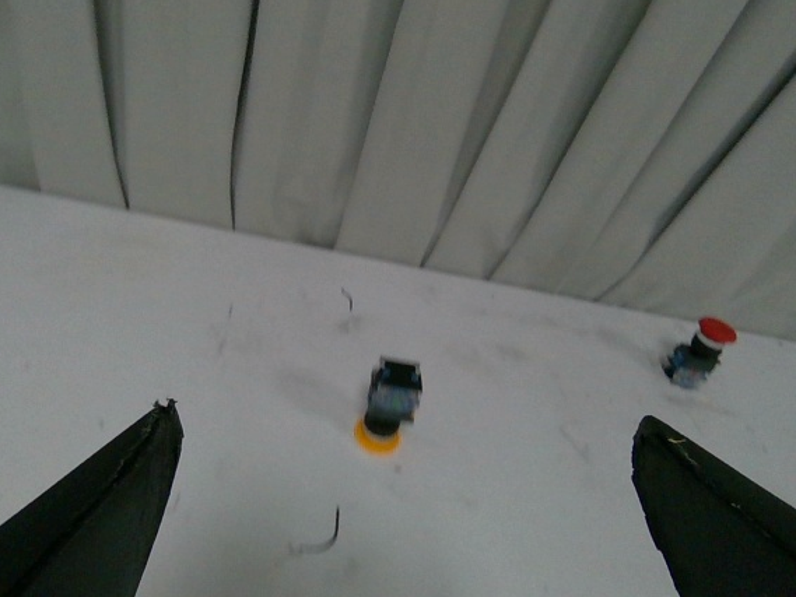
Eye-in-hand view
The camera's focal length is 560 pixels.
How far away along the pointing direction is the yellow button at pixel (x=389, y=400) from the gripper fingertips (centimetres)? The gripper's remaining advance to be level with the yellow button at pixel (x=389, y=400) is 24 centimeters.
